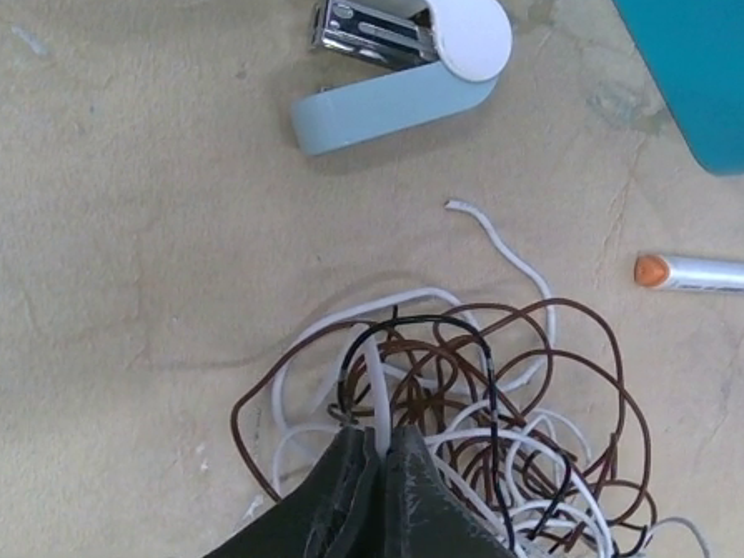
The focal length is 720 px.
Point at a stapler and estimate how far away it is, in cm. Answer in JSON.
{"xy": [403, 19], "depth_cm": 20.4}
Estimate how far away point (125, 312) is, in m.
0.195
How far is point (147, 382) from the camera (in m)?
0.199
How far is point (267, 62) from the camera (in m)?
0.206
